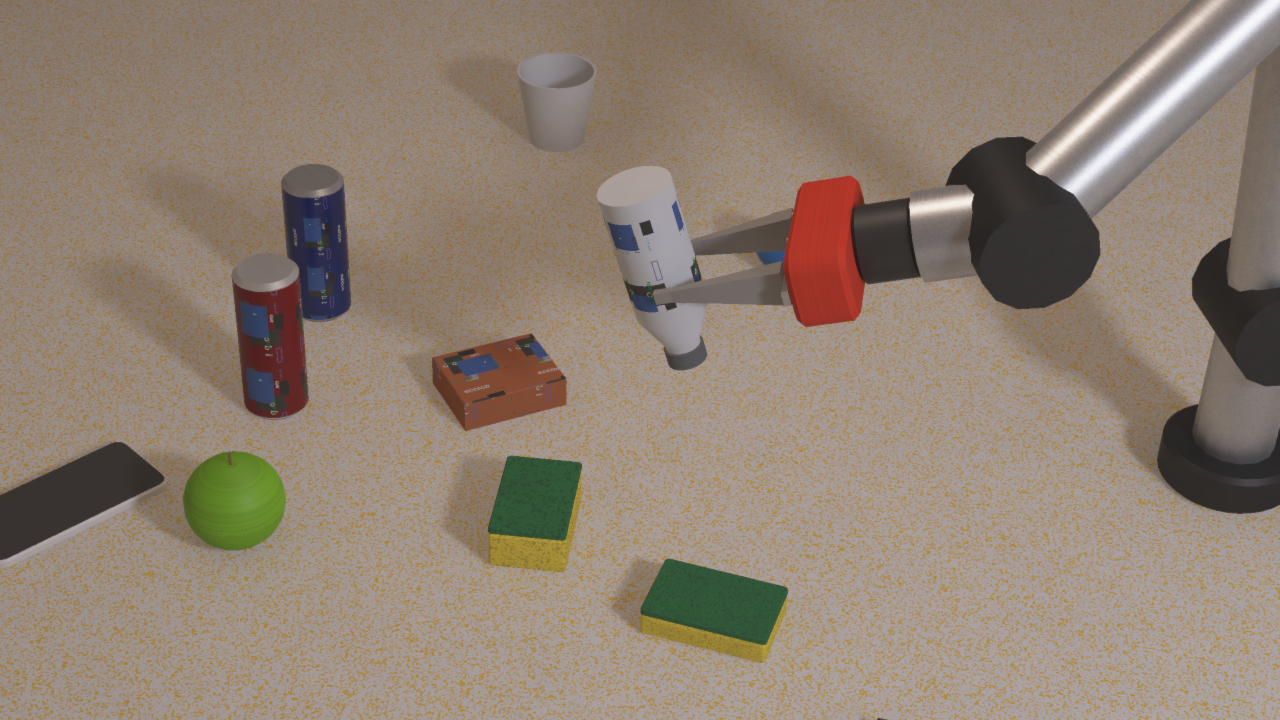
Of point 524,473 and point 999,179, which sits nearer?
point 999,179

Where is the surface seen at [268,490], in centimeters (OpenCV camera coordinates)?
(-27.7, 9.7, 156.4)

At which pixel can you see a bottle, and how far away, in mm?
(655, 258), 1471 mm

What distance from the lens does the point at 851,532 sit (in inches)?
64.22

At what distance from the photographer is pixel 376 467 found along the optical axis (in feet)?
5.512

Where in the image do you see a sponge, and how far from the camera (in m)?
[714,610], 1.517 m

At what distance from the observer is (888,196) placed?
2.050 metres

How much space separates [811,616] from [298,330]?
1.561 feet

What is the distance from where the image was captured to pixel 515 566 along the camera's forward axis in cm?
158.3

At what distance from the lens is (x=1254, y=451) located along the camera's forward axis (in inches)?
65.10

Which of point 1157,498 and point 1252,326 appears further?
point 1157,498

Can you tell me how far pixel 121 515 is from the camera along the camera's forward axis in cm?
162.2

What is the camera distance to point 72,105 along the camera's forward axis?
2.151 meters

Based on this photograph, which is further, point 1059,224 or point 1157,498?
point 1157,498

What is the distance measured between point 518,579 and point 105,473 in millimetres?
346

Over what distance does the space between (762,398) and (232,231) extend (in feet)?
1.780

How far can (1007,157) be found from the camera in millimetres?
1426

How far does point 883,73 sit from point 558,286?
548 millimetres

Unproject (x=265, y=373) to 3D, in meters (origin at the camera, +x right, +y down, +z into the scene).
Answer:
(-0.302, 0.011, 1.695)
